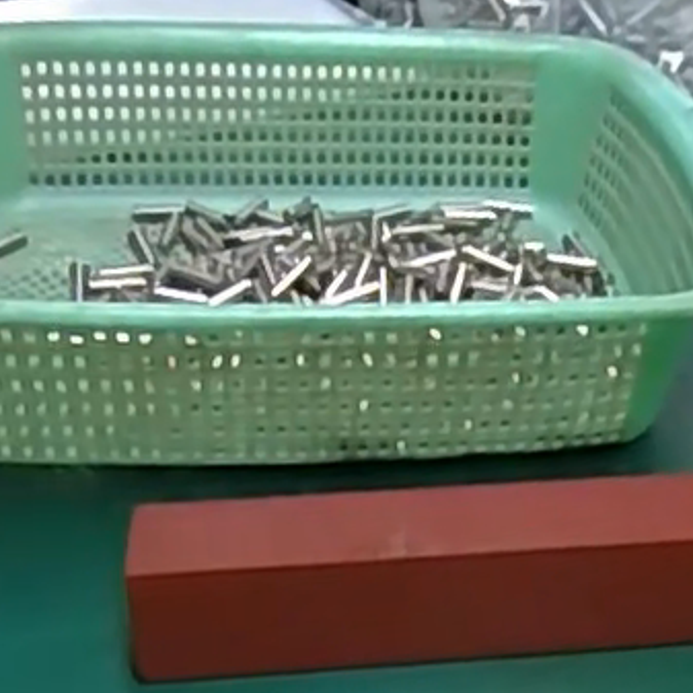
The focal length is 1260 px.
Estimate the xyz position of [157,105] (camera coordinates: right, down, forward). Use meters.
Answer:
(-0.076, -0.098, 0.523)

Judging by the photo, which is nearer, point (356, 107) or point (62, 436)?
point (62, 436)

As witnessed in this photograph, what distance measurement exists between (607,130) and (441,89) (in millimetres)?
72

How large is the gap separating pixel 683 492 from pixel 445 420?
0.081 meters

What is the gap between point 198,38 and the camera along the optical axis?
0.520 meters

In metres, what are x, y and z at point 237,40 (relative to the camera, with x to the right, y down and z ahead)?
(-0.044, -0.125, 0.522)

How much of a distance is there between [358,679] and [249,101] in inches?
10.80

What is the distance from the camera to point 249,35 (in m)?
0.523

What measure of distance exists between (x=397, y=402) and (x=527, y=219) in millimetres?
179

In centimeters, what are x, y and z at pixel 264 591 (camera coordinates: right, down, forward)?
(-2.0, 6.0, 31.6)

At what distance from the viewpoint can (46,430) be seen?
0.375 metres

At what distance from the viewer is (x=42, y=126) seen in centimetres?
52.0

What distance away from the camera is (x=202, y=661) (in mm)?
328

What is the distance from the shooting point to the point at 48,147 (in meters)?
0.524

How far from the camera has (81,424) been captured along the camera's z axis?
37.4 cm

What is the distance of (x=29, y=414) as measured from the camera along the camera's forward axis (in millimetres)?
371

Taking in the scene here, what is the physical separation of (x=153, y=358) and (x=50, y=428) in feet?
0.135

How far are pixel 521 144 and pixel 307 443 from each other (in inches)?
8.14

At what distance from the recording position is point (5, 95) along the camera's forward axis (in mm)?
511

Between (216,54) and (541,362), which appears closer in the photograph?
(541,362)
